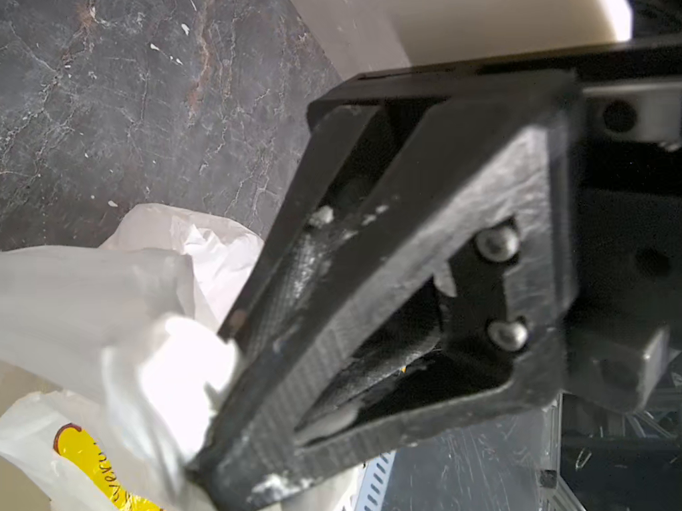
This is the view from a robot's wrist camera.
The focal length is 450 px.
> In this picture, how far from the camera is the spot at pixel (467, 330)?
0.09 m
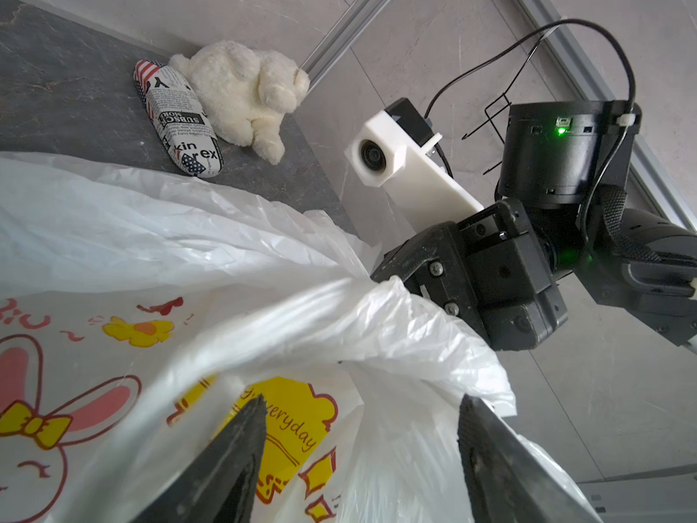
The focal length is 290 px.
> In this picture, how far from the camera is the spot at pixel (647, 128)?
0.44 m
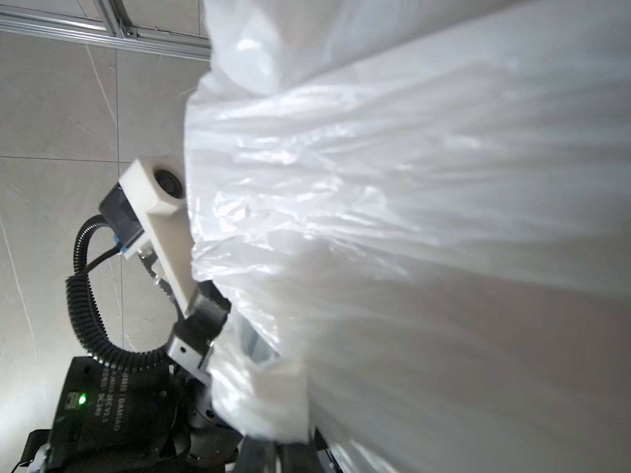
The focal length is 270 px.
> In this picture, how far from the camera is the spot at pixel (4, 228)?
0.50 m
